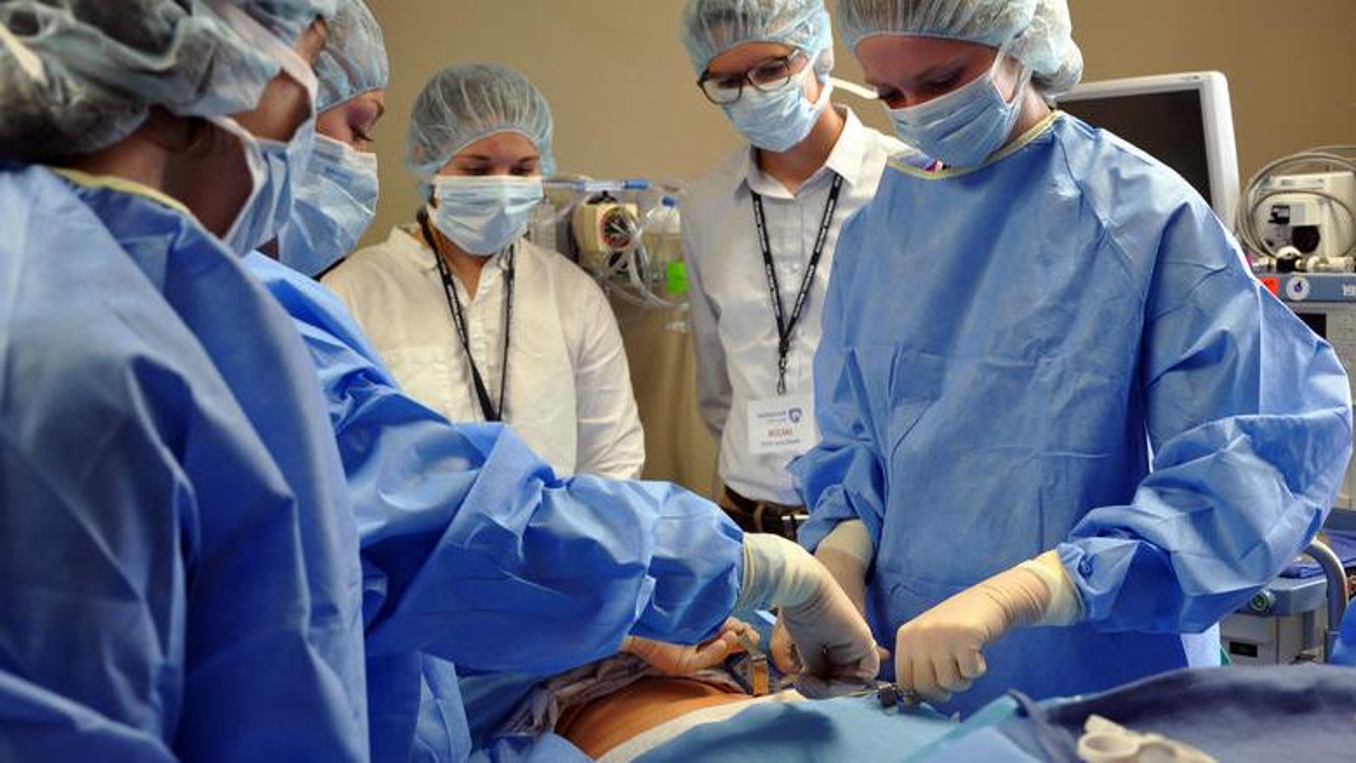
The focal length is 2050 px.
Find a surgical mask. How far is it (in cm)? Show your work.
Pixel: (963, 119)
Edges: (908, 143), (1030, 80)
Apparent size = sqrt((1030 - 908)**2 + (143 - 80)**2) = 137 px
Real size ~ 13.5 cm
Distance from the camera = focal length * real size / apparent size = 2050 * 13.5 / 137 = 202.0 cm
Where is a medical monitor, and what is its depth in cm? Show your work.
Pixel: (1170, 126)
Edges: (1087, 82), (1236, 164)
Apparent size = sqrt((1236 - 1087)**2 + (164 - 82)**2) = 170 px
Real size ~ 24.2 cm
Distance from the camera = focal length * real size / apparent size = 2050 * 24.2 / 170 = 291.8 cm
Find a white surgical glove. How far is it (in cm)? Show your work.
Pixel: (981, 624)
Edges: (896, 676), (1066, 574)
Apparent size = sqrt((1066 - 896)**2 + (676 - 574)**2) = 198 px
Real size ~ 18.3 cm
Distance from the camera = focal length * real size / apparent size = 2050 * 18.3 / 198 = 189.5 cm
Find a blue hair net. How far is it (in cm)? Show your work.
Pixel: (475, 115)
Edges: (411, 129), (545, 101)
Apparent size = sqrt((545 - 411)**2 + (129 - 101)**2) = 137 px
Real size ~ 18.6 cm
Distance from the camera = focal length * real size / apparent size = 2050 * 18.6 / 137 = 278.3 cm
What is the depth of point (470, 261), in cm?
288.3
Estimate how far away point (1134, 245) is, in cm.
195.4
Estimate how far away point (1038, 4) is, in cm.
203.3
